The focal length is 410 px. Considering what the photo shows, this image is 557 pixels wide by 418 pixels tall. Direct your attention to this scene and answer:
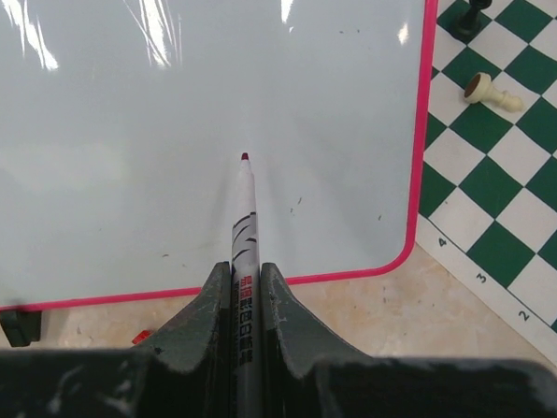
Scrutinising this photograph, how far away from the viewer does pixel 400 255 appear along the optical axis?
0.896 feet

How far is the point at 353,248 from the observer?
0.268 metres

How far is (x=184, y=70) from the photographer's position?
20.7 cm

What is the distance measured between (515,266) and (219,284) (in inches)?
10.62

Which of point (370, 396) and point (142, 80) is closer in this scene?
point (370, 396)

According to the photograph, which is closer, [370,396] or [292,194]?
[370,396]

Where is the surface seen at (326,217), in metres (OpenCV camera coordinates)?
(0.030, 0.005, 0.255)

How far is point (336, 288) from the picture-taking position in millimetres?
300

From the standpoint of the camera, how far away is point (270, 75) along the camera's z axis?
0.693ft

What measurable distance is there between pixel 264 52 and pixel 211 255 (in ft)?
0.425

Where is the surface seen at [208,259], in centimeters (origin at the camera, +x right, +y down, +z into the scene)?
(-4.6, 3.3, 26.5)

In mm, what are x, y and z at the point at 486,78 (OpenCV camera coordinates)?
(163, -103, 324)

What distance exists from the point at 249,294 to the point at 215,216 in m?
0.139

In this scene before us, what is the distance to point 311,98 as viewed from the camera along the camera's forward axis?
219 millimetres

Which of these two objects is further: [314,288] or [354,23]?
[314,288]

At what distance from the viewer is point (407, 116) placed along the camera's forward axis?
8.94 inches

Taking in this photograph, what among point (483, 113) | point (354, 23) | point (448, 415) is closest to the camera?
point (448, 415)

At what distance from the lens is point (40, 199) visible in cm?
23.6

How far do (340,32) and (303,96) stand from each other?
1.42 inches

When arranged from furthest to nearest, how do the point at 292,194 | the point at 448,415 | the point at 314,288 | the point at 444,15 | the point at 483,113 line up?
the point at 444,15 > the point at 483,113 > the point at 314,288 > the point at 292,194 > the point at 448,415

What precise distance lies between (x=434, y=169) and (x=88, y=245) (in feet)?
0.857

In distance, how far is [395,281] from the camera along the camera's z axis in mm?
301

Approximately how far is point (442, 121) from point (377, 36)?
158mm
